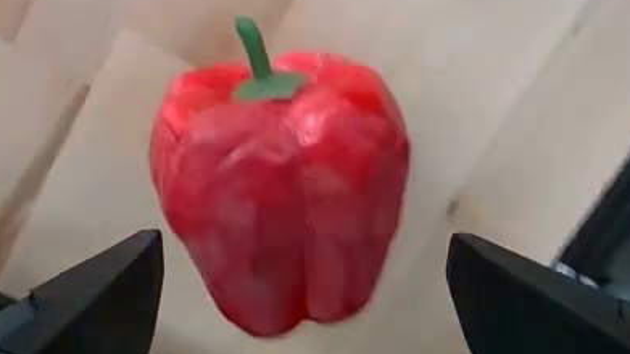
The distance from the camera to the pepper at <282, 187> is twelve centimetres.
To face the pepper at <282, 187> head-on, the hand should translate one centimetre to the left and one centimetre up.
